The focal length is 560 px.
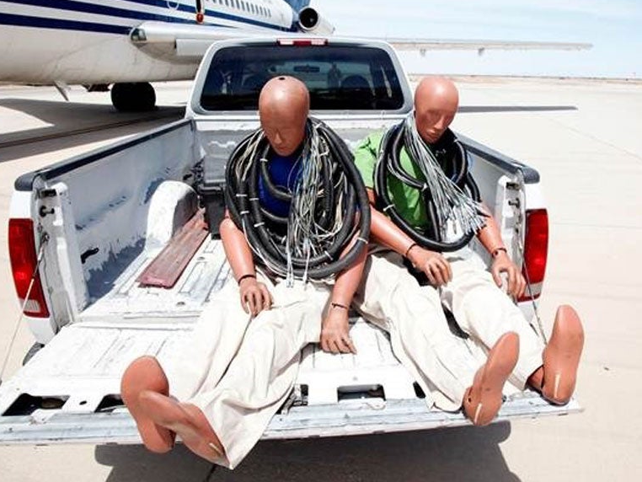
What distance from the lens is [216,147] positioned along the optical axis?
14.0 ft

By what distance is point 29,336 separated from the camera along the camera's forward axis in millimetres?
3578

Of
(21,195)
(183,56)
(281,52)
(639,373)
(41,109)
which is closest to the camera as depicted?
(21,195)

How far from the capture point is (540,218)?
2353mm

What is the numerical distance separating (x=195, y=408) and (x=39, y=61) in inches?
385

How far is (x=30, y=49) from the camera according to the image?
9284 mm

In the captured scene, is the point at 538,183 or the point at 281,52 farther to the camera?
the point at 281,52

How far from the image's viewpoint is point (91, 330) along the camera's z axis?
7.80ft

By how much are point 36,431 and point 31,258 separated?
74 centimetres

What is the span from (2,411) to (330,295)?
4.10ft

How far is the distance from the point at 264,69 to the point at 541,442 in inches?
125

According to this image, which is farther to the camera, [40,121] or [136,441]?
[40,121]

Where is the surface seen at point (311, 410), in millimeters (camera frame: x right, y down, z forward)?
(-31, 562, 1906)

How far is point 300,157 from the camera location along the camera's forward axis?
2.50 metres

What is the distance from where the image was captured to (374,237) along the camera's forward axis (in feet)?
8.51

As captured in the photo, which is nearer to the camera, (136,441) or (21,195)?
(136,441)

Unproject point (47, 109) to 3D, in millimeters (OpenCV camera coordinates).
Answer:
(-7600, -3658, 15786)

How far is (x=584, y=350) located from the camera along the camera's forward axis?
11.0ft

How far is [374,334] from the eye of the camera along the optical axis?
2425 mm

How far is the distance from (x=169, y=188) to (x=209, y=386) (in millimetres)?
1889

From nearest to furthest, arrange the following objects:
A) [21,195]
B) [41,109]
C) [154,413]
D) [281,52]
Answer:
[154,413]
[21,195]
[281,52]
[41,109]

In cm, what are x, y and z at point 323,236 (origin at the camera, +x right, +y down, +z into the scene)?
(1, -2, 250)

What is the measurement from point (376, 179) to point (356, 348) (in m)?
0.81
